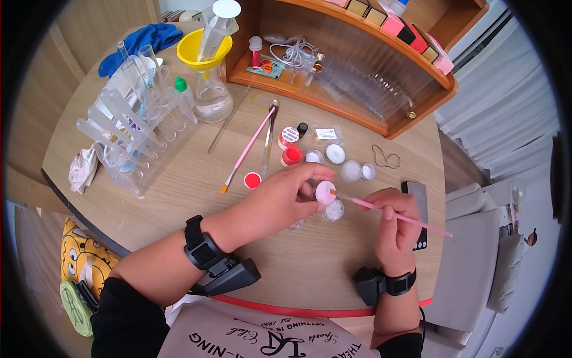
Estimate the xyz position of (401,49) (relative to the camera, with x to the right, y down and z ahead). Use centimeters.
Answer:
(14.4, -16.0, 15.0)

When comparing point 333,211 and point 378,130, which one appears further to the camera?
point 378,130

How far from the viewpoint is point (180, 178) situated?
24.3 centimetres

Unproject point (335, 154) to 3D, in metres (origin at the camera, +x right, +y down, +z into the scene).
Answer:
(0.083, -0.040, 0.296)

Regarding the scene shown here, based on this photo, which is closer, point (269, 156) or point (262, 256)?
point (262, 256)

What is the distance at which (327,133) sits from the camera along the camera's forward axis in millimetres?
310

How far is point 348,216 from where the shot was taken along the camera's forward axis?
10.96 inches

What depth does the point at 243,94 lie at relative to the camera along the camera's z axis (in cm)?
29.9

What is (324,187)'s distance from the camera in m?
0.247

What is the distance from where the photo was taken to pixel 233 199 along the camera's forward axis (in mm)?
252

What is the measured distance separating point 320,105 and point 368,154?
0.128 meters

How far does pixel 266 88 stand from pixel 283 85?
31 millimetres

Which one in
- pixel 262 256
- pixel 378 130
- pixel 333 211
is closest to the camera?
pixel 262 256

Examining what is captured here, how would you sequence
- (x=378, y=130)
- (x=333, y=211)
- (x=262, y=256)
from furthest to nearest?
1. (x=378, y=130)
2. (x=333, y=211)
3. (x=262, y=256)

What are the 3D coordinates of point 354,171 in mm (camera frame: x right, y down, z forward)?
(113, -11, 286)

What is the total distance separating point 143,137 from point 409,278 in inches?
15.73

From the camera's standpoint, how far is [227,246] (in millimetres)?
178

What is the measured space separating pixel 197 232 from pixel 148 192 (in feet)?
0.438

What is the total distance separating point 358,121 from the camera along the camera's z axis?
31.6 cm

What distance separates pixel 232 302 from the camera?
212 millimetres

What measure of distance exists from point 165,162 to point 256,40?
0.250 metres

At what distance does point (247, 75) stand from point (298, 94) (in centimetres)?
10.4
